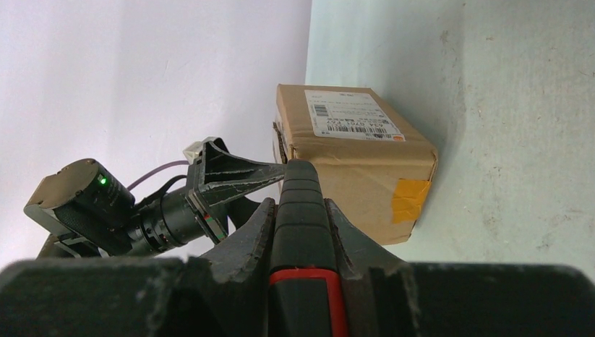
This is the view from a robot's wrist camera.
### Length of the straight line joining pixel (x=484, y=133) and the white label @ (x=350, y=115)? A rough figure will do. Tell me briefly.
Pixel (x=484, y=133) and the white label @ (x=350, y=115) sit about 11 centimeters from each other.

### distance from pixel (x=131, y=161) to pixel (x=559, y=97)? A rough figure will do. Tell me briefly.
Pixel (x=559, y=97) lies at a distance from pixel (x=131, y=161) of about 76 centimeters.

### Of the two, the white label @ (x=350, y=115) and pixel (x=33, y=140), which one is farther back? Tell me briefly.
Between the white label @ (x=350, y=115) and pixel (x=33, y=140), the more distant from the lens is pixel (x=33, y=140).

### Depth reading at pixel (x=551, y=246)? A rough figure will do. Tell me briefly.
Along the camera's viewing axis, pixel (x=551, y=246) is 17 centimeters out.

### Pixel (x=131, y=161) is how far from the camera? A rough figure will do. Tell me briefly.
From where the picture was taken, pixel (x=131, y=161) is about 72 centimeters away.

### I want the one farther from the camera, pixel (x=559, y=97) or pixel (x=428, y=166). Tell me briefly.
For pixel (x=559, y=97) versus pixel (x=428, y=166), the deeper object is pixel (x=428, y=166).

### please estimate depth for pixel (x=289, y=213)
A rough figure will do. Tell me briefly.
Looking through the camera, pixel (x=289, y=213) is about 11 centimeters away.

